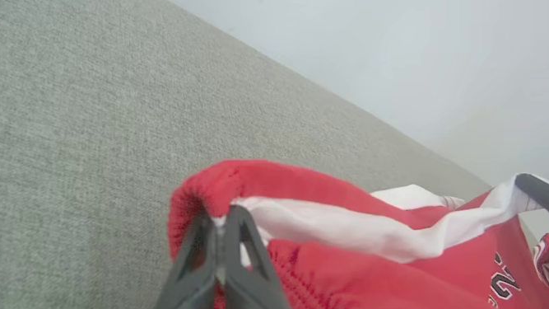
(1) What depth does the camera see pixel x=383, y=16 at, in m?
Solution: 0.576
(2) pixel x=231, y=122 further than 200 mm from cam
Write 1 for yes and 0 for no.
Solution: 1
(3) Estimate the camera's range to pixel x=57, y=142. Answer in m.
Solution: 0.145
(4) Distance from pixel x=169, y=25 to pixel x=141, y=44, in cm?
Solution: 4.9
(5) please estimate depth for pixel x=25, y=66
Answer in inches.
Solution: 6.3
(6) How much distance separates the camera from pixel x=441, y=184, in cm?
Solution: 44.7
